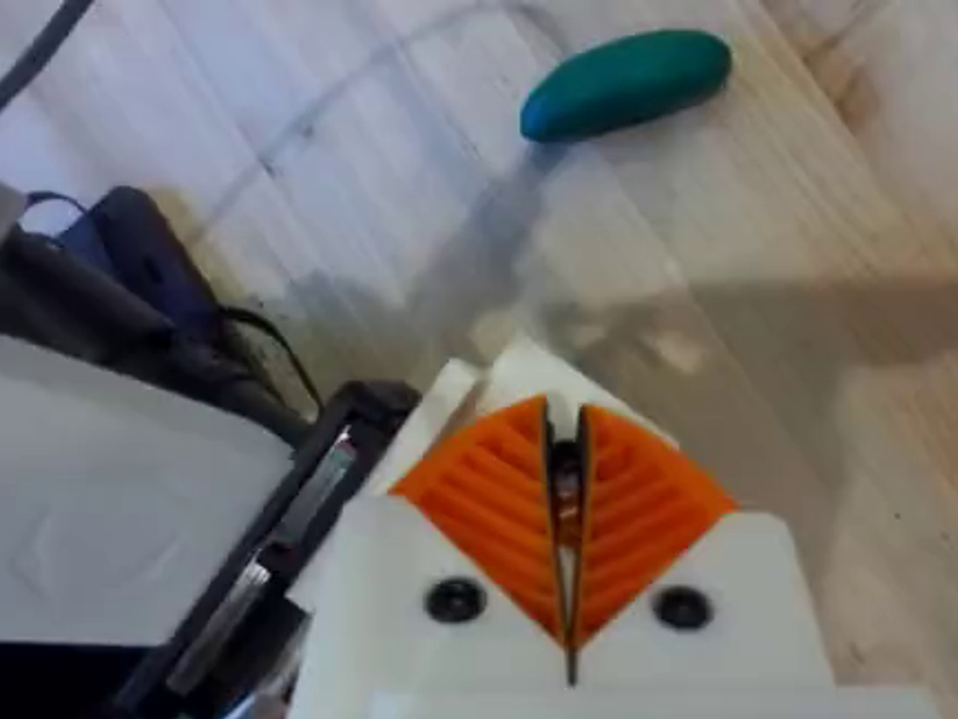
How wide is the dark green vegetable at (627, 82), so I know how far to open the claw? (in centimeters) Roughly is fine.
I'd estimate 3 centimeters.

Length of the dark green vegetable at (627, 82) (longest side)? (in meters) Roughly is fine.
around 0.09 meters

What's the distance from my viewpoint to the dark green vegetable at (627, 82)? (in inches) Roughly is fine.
13 inches from the camera.

